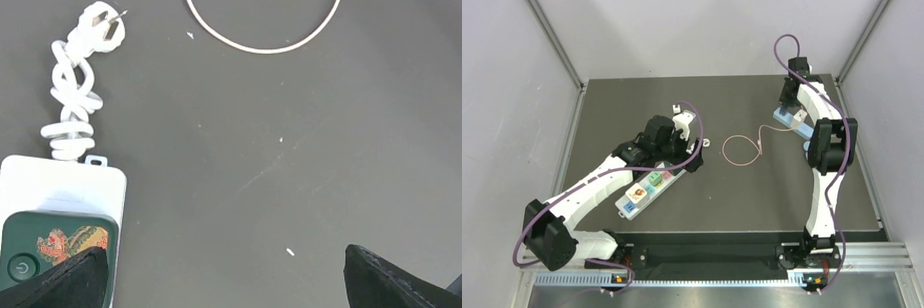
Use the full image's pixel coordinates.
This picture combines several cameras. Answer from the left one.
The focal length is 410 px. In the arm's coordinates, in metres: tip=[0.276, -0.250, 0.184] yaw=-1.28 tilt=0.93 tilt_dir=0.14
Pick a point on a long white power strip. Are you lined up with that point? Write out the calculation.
Long white power strip: pixel (59, 192)
Going straight down, the gripper lands at: (183, 239)
Gap right in the picture ≈ -0.084 m
Gap up in the picture ≈ 0.033 m
Picture right, in the arm's axes = (cos(yaw), sin(yaw)) = (cos(-1.28), sin(-1.28)) = (0.287, -0.958)
Picture up, in the arm's axes = (-sin(yaw), cos(yaw)) = (0.958, 0.287)
Move = gap right × picture right + gap up × picture up = -0.084 × (0.287, -0.958) + 0.033 × (0.958, 0.287) = (0.008, 0.090) m
Goal = tip + move = (0.276, -0.250) + (0.008, 0.090) = (0.284, -0.160) m
Length of the move = √(0.008² + 0.090²) = 0.090 m
Lined up (within 0.02 m)? 0.090 ≥ 0.02, so no
